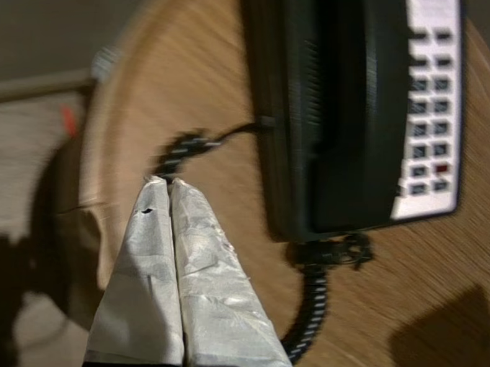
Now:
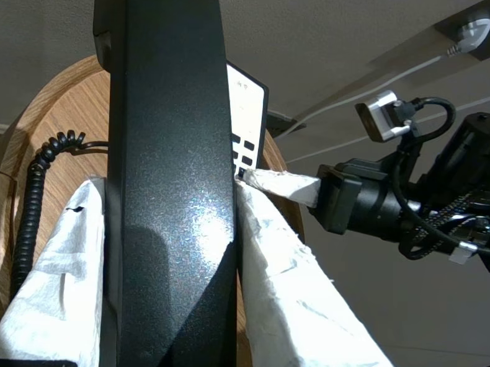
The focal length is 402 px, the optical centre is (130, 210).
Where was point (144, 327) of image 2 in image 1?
moved
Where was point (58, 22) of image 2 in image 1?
out of view
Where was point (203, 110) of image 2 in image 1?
moved
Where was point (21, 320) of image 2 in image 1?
on the gripper
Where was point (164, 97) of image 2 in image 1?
moved
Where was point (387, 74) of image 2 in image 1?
out of view
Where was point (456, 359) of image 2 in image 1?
out of view
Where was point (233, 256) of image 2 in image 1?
on the gripper
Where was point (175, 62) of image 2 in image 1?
moved
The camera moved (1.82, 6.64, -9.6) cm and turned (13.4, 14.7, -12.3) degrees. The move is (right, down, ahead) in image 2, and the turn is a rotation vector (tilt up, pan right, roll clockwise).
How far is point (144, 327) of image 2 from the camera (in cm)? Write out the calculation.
Match in image 1: it moved, so can't triangulate
Depth ≈ 9.0 cm
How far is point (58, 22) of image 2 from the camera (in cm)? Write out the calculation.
Match in image 1: out of view, so can't triangulate
Depth ≈ 51.8 cm
